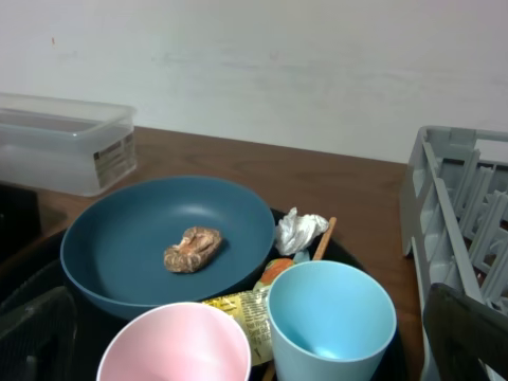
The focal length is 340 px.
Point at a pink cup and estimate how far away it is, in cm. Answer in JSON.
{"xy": [183, 343], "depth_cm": 21.2}
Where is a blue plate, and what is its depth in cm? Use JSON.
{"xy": [120, 236], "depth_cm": 37.9}
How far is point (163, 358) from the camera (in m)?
0.21
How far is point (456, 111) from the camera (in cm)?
51.8
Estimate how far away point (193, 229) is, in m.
0.37
